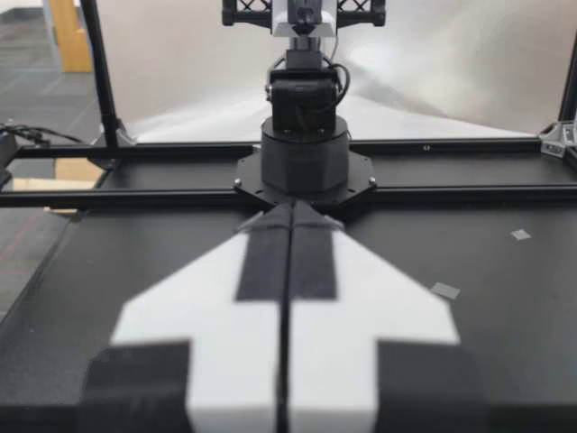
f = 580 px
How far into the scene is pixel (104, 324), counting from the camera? approximately 58.2cm
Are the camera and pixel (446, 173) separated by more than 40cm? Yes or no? yes
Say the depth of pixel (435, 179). approximately 86.7cm
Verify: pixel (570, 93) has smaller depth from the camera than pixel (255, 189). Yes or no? no
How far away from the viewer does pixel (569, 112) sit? approximately 98.9cm
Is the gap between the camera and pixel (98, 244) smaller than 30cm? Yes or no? no
